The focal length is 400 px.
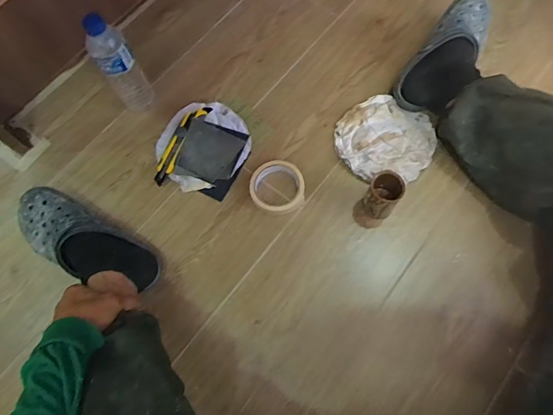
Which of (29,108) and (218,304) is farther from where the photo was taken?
(29,108)

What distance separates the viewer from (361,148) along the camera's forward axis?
72.4cm

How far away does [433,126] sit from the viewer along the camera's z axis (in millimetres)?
737

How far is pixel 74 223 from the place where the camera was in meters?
0.619

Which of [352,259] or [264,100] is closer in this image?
[352,259]

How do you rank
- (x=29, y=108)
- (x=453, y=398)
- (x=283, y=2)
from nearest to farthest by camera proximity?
(x=453, y=398) < (x=29, y=108) < (x=283, y=2)

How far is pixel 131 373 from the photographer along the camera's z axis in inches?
16.12

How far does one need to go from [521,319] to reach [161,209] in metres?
0.613

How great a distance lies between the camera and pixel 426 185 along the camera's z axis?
2.320 feet

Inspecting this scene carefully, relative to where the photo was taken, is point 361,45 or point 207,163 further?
point 361,45

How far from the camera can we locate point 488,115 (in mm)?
636

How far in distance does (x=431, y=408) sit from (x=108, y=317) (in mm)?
469

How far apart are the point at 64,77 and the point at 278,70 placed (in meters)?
0.461

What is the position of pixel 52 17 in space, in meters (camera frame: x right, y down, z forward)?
(-0.456, -0.387, 0.804)

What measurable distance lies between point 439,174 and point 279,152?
292mm

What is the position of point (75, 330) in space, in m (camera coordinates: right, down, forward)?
(-0.212, 0.130, 0.419)

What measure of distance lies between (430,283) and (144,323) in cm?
44.5

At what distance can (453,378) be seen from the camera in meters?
0.598

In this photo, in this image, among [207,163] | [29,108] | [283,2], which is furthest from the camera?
[283,2]

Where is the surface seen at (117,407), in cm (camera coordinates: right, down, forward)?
(-14.7, 18.5, 37.0)

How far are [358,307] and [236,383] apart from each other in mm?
220

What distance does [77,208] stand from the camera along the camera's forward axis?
0.655 m

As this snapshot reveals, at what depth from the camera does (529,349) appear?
1.969ft
